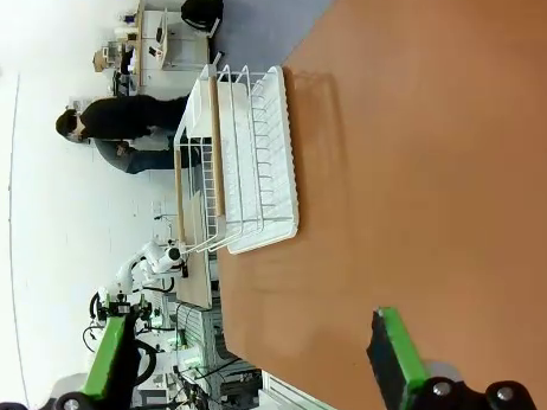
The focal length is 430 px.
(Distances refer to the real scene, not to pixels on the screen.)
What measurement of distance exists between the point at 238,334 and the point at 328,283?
0.52 metres

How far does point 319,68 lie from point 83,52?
17.331ft

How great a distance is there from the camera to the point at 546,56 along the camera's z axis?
0.28 m

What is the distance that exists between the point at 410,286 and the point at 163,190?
5.21 metres

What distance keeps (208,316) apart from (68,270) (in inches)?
129.85

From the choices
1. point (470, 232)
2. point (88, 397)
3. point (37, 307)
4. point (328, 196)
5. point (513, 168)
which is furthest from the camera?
point (37, 307)

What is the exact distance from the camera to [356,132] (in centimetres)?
54.6

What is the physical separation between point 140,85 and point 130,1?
109.5 centimetres

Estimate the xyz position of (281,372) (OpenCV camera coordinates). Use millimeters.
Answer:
(17, 330, 805)

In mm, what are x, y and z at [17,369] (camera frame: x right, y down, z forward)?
(-3001, 1914, 4156)

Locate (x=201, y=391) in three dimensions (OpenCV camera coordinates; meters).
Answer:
(-0.369, 0.971, 2.076)

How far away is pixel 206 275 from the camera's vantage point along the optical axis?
82.34 inches

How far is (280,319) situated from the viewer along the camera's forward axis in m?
0.81

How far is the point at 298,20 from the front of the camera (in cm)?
286.6

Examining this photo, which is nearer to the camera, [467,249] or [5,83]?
[467,249]

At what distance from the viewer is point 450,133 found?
39.0 cm

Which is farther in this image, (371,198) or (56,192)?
(56,192)

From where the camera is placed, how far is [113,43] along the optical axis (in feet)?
16.08

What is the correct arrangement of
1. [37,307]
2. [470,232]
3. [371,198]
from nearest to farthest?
1. [470,232]
2. [371,198]
3. [37,307]

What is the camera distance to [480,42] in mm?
342

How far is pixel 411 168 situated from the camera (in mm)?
448

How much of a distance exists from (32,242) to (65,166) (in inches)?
39.01
